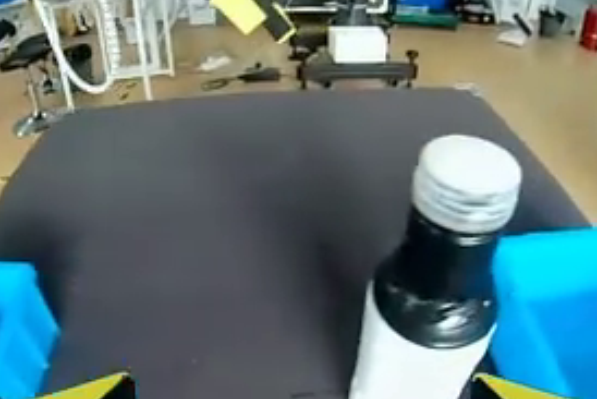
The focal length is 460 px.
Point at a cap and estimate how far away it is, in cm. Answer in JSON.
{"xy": [467, 179], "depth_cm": 15.9}
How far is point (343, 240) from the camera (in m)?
0.426
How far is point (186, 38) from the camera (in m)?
3.341
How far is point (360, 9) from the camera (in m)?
2.404
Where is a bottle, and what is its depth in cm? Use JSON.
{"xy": [428, 310], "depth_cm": 18.7}
